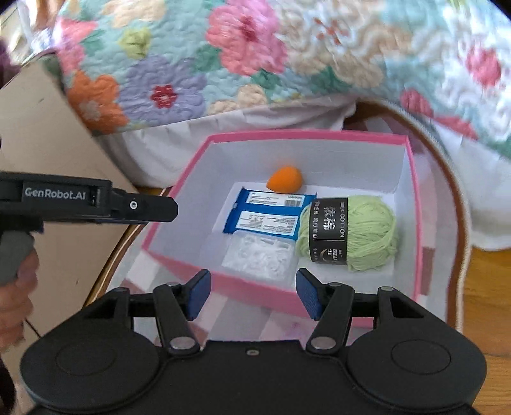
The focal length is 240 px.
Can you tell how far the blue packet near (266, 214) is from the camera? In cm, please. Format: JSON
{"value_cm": 34}
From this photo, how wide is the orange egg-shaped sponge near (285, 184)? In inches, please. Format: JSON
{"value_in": 2}
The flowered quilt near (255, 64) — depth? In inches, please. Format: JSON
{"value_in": 12}
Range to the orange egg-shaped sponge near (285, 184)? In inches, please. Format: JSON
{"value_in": 13}
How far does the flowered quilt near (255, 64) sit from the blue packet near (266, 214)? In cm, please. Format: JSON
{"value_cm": 22}
